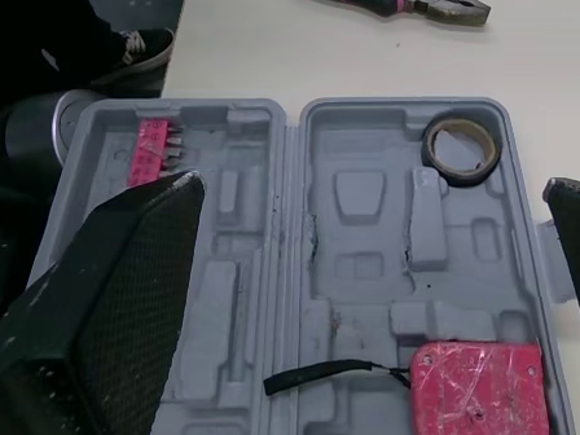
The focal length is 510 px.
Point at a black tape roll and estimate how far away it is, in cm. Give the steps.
Location: (458, 178)
Endpoints: (427, 125), (490, 173)
Apparent size = √((490 - 427)² + (173 - 125)²) = 79 px
True size ≈ 4.4 cm
Depth = focal length · true size / apparent size = 510 · 4.4 / 79 = 28.4 cm
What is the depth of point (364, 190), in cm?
28.1
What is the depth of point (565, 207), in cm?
9.5
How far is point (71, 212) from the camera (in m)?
0.268
